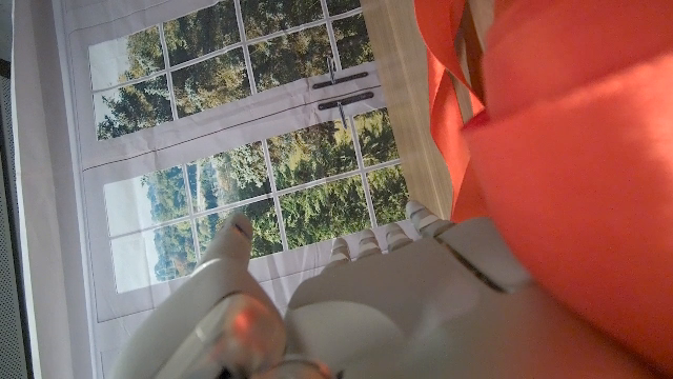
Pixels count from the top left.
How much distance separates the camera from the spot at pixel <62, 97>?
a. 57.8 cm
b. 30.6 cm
a
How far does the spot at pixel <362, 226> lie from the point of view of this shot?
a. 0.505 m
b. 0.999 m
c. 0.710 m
a
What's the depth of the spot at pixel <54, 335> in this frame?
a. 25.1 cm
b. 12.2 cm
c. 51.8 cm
c
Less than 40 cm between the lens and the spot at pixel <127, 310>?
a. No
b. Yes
a
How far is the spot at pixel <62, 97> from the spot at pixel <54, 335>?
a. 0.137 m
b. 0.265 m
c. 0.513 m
c
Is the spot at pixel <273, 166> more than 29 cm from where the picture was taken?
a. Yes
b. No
a
